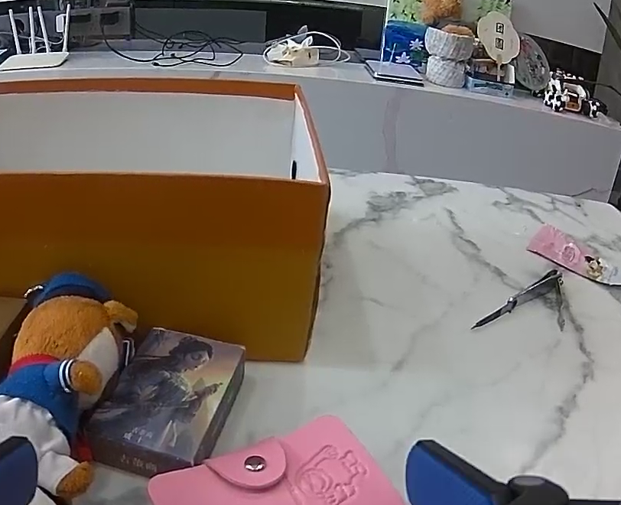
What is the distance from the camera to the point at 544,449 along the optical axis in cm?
27.5

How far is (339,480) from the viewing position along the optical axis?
0.731 feet

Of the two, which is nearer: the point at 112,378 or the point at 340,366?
the point at 112,378

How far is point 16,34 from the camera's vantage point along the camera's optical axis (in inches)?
59.34

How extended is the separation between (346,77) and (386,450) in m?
1.352

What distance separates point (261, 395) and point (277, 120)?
0.846 ft

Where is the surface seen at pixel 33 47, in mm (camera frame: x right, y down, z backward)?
(-815, -645, -1523)

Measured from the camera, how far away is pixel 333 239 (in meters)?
0.449

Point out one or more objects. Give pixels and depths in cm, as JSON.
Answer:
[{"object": "picture card box", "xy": [169, 395], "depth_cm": 25.7}, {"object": "pink card", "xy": [570, 254], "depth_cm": 47.9}, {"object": "pink wallet", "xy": [278, 498], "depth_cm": 21.2}, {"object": "open orange box", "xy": [79, 243], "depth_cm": 28.6}]

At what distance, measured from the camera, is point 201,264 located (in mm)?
297

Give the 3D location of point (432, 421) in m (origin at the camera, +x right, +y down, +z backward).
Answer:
(0.065, 0.086, -0.285)

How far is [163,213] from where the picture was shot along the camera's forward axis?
0.283 m

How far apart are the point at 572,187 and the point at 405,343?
1.509 m

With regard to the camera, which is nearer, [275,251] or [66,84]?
[275,251]

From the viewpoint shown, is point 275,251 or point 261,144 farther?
point 261,144

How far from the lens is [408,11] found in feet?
5.230

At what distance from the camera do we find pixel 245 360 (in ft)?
1.040

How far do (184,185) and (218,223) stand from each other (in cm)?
2.6
